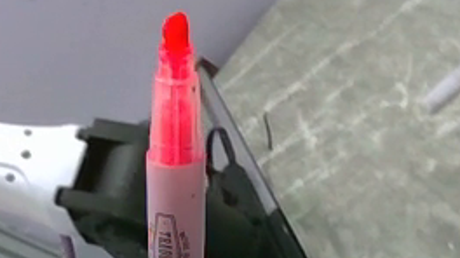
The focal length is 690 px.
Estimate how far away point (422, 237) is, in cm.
40.0
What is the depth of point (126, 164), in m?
0.429
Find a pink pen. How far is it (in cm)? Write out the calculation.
Position in the image: (176, 154)
Endpoints: (148, 239), (202, 239)
Size in the image = 202 - 148 = 54 px
Real size ≈ 1.0 cm
Distance from the camera = focal length · real size / size in the image = 690 · 1.0 / 54 = 12.8 cm
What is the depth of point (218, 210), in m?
0.486
